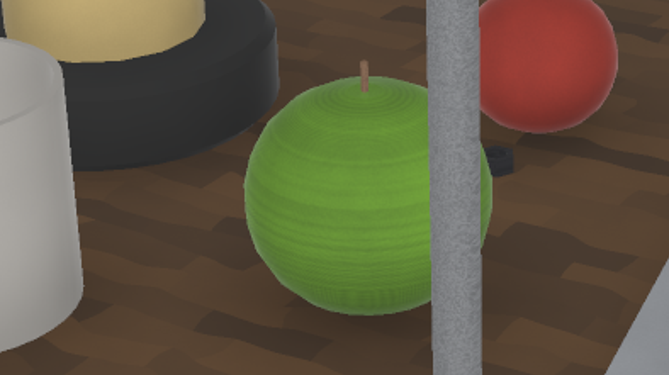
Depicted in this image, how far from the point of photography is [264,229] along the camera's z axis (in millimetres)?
708

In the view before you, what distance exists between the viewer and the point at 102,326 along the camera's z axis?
28.82 inches

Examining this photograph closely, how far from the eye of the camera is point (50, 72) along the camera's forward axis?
733mm

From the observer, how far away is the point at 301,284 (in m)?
0.708

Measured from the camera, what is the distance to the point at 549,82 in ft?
2.702
